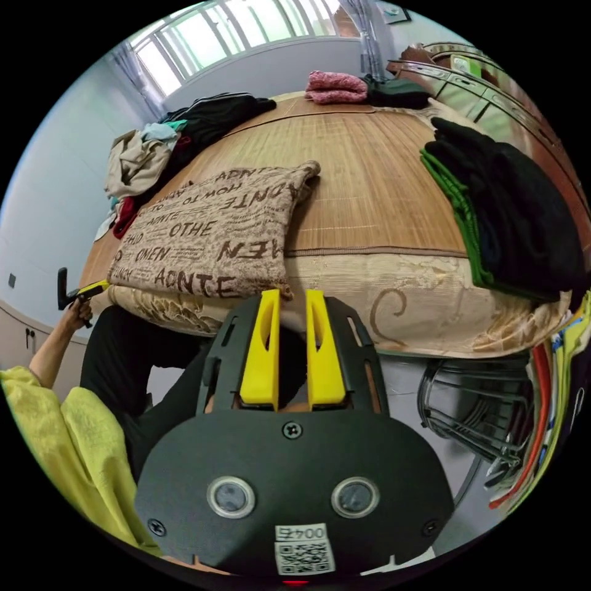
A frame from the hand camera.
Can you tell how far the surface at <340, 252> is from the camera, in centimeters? Approx. 19.1 centimeters.
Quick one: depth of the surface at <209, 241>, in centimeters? Approx. 21.9 centimeters.
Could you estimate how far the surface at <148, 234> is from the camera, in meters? Approx. 0.300 meters.
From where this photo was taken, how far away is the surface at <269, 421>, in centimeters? Approx. 4.7 centimeters.
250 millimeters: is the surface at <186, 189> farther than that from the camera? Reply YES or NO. YES.
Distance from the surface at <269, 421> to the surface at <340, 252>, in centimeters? Approx. 18.3 centimeters.
